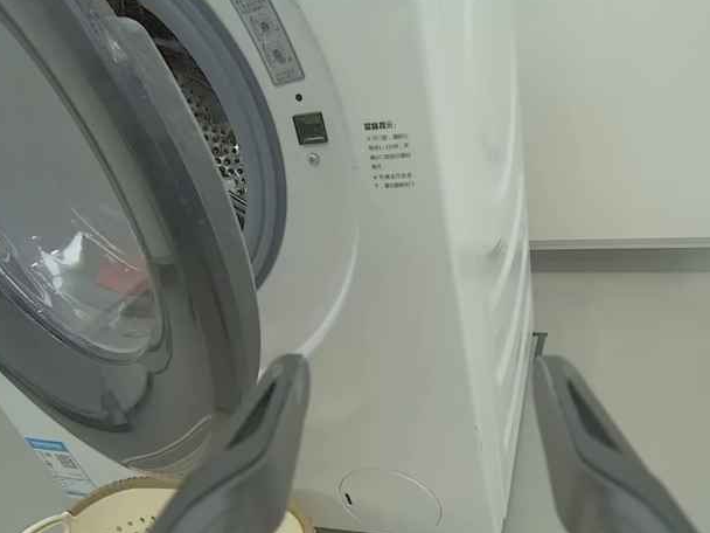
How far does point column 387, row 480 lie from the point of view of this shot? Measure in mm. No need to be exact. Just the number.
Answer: 476
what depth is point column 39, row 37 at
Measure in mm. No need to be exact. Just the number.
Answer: 237
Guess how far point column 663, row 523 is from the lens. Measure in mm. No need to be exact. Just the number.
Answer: 63
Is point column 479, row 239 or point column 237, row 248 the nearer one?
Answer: point column 237, row 248
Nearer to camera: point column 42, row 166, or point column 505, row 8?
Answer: point column 42, row 166
